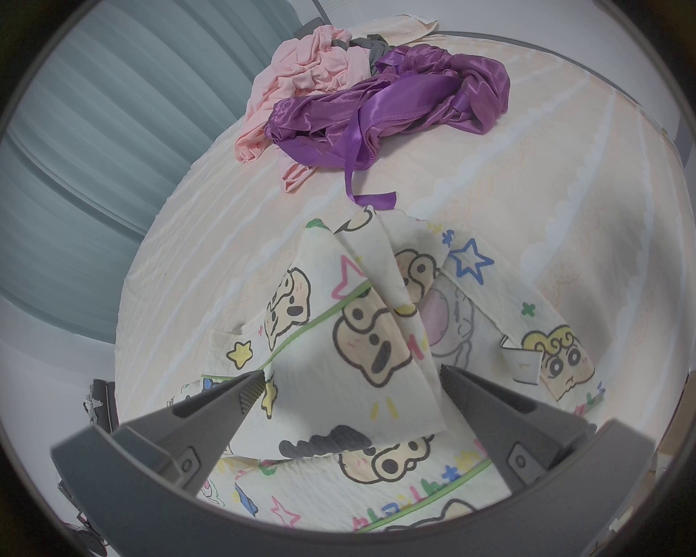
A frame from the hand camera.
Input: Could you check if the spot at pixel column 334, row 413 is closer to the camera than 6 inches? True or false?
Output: True.
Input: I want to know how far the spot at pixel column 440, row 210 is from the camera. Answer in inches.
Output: It's roughly 4.6 inches from the lens.
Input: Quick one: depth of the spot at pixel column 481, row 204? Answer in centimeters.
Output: Maybe 10.5 centimeters.
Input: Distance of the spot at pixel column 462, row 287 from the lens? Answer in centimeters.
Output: 9.2 centimeters or so.
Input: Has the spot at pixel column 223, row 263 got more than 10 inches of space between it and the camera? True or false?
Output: False.
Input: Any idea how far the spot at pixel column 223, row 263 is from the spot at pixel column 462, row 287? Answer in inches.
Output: I'd say 9.1 inches.
